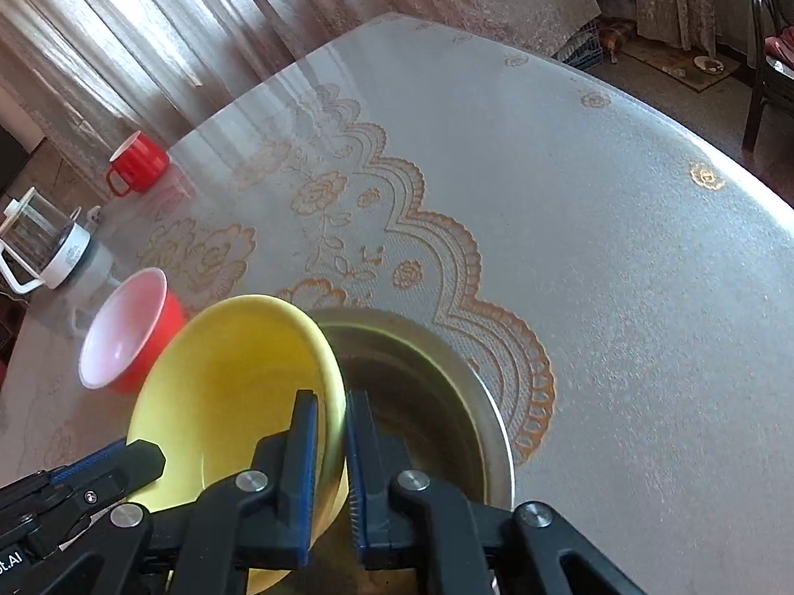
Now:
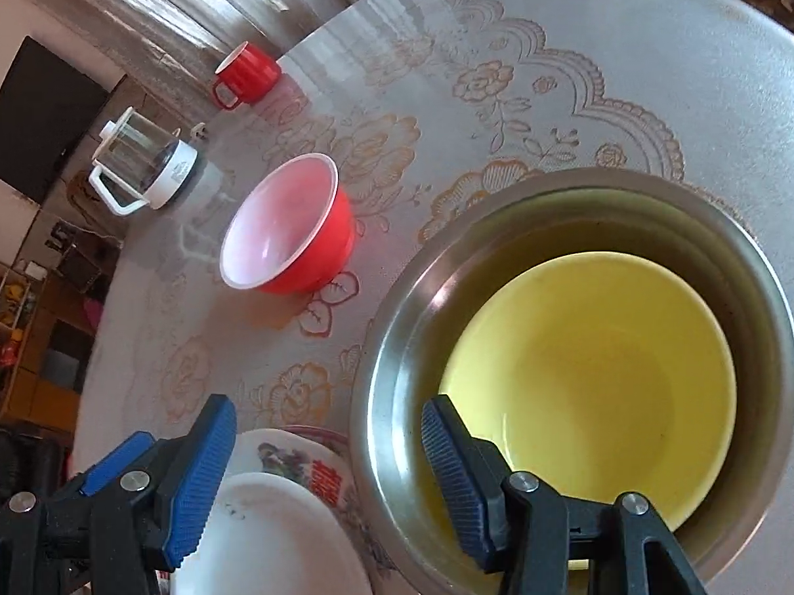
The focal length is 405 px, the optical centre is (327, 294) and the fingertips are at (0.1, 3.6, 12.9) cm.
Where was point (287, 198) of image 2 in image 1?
[134, 307]
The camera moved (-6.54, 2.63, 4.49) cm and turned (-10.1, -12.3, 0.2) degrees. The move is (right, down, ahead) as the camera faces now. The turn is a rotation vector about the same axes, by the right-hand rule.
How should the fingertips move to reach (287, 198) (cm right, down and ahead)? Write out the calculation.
In image 1: (134, 307)
Lens distortion: too large to triangulate
Depth by eye ≈ 32.5 cm
Right of the camera ≈ -3.3 cm
Down from the camera ≈ -7.9 cm
Offset = (right, down, depth) − fingertips = (-3.3, -7.9, 32.5) − (0.1, 3.6, 12.9) = (-3.4, -11.5, 19.6) cm
Would the fingertips close on that exact spot? no
